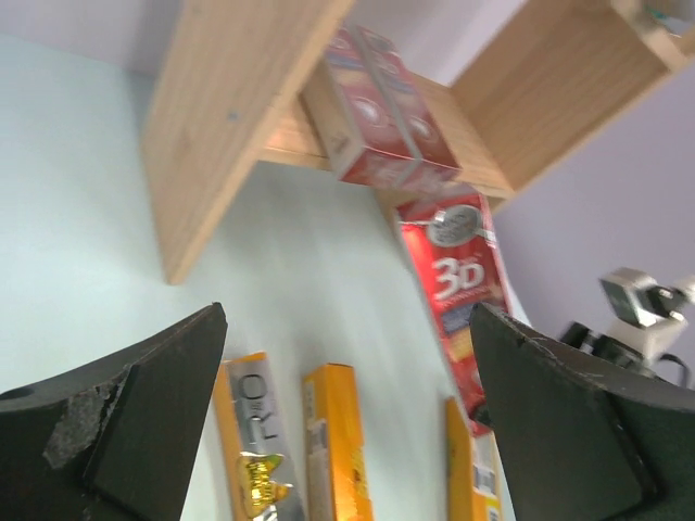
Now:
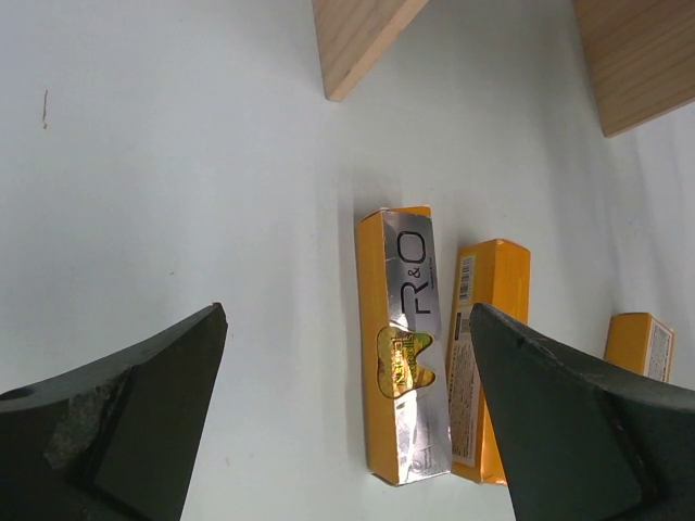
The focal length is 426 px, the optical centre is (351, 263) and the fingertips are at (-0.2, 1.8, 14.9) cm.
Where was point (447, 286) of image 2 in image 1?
[296, 409]
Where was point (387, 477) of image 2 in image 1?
out of view
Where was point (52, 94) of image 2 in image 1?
out of view
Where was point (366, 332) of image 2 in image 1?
[228, 465]
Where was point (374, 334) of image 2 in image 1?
[233, 465]
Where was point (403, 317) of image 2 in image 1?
[253, 445]
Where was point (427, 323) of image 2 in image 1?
[275, 446]
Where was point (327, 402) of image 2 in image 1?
out of view
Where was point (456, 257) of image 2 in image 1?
[301, 385]
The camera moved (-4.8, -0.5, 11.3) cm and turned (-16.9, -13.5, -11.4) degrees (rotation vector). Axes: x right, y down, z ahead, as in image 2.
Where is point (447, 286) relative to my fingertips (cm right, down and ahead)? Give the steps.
In image 1: (296, 409)
Lens distortion: small
With the camera's turn undone = (296, 409) rotated by (16.9, 13.5, 11.4) degrees = (383, 275)
Parallax in x = 383 - 447 = -64 px
Pixels from centre = 383 - 351 = 32 px
Depth = (focal length * move right - pixels from centre * move ahead) / parallax = (426 * (-4.8) - 32 * 11.3) / (-64) = (-2044.8 - 361.6) / (-64) = -2406.4 / (-64) = 37.6 cm
Right of the camera = (x - centre x) * depth / focal length = (447 - 351) * 37.6 / 426 = 8.5 cm
Down from the camera = (y - centre y) * depth / focal length = (286 - 263) * 37.6 / 426 = 2.0 cm
Offset = (right, down, depth) - fingertips = (8.5, 2.0, 37.6) - (-0.2, 1.8, 14.9) = (8.7, 0.2, 22.7) cm
Would the fingertips close on that exact spot? no
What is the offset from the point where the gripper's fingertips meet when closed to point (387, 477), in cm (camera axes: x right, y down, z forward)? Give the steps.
In image 1: out of view, so can't triangulate
Depth by eye ≈ 28.8 cm
Right of the camera = (x - centre x) * depth / focal length = (387 - 351) * 28.8 / 426 = 2.4 cm
Down from the camera = (y - centre y) * depth / focal length = (477 - 263) * 28.8 / 426 = 14.5 cm
Offset = (right, down, depth) - fingertips = (2.4, 14.5, 28.8) - (-0.2, 1.8, 14.9) = (2.6, 12.7, 13.9) cm
Would the fingertips close on that exact spot? no
